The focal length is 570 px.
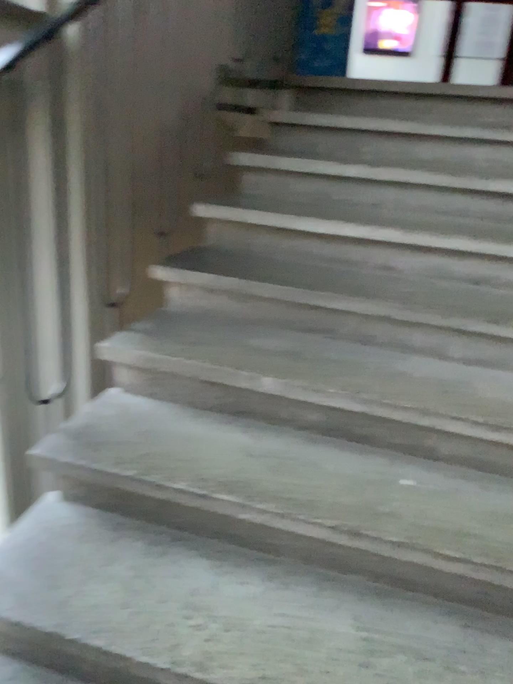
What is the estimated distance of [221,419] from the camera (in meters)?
1.58

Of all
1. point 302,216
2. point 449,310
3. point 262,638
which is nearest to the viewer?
point 262,638

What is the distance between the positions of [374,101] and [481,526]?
2047 mm

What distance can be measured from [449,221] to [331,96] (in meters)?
1.03

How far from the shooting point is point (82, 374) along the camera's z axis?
6.80ft

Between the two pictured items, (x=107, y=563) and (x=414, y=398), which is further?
(x=414, y=398)

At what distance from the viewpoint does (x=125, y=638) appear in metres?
1.09

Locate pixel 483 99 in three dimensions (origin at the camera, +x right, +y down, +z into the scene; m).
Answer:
(1.00, -1.03, 2.49)

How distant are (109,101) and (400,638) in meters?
1.96

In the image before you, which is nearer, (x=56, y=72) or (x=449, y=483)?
(x=449, y=483)

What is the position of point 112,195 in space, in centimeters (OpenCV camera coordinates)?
(-56, -55, 223)

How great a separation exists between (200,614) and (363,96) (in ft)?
7.68

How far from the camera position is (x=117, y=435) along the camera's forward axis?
1.47 meters

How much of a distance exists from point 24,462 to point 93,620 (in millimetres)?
1161

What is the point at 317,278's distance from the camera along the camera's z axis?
6.06 ft

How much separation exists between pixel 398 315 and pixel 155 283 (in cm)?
117

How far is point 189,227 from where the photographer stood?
2727 mm

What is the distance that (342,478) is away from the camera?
4.47 ft

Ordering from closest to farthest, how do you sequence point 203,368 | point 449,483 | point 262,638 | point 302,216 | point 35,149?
point 262,638, point 449,483, point 203,368, point 35,149, point 302,216

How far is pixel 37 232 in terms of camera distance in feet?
6.23

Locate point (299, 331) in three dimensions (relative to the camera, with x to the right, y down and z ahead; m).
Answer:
(0.14, -0.01, 1.76)

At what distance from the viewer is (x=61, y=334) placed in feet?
6.77

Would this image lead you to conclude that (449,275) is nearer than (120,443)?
No
